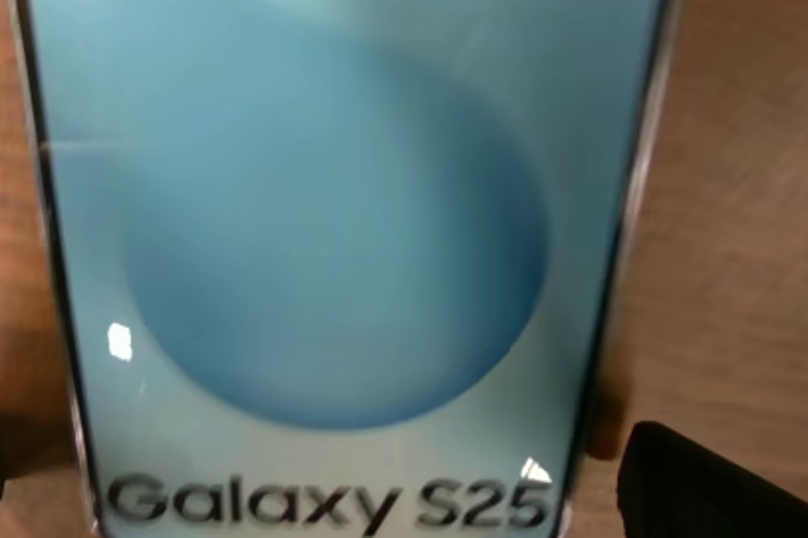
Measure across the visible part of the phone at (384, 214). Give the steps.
True span ~ 7.3 cm
Endpoints: (44, 214), (630, 214)
Span in the image = 630 - 44 = 586 px
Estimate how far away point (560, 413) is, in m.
0.09
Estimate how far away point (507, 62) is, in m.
0.07
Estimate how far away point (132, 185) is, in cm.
7.5
